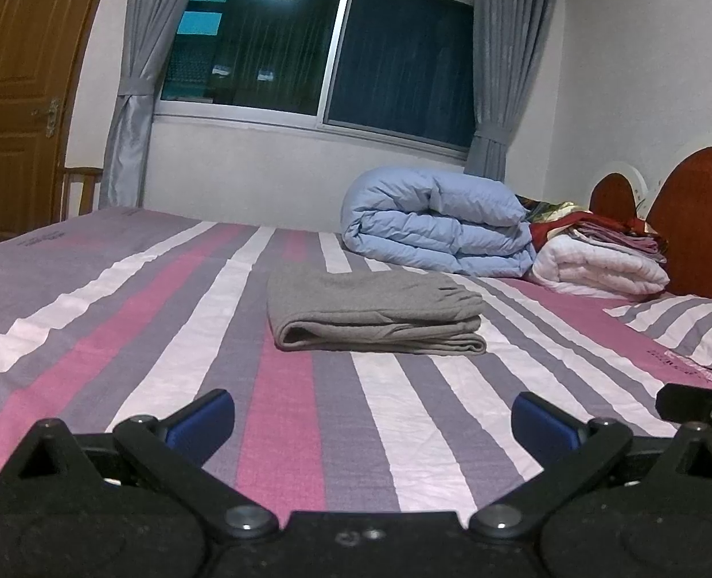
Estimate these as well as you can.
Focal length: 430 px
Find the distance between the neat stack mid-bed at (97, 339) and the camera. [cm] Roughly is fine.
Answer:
The depth is 40 centimeters.
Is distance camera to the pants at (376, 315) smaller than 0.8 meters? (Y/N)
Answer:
Y
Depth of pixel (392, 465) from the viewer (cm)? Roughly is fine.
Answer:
Close to 28 centimeters.
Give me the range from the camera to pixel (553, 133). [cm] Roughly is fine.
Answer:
Roughly 205 centimeters from the viewpoint.
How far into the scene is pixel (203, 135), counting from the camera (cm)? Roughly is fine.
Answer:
Approximately 178 centimeters.
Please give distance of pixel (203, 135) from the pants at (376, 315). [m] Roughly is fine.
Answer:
1.64 meters
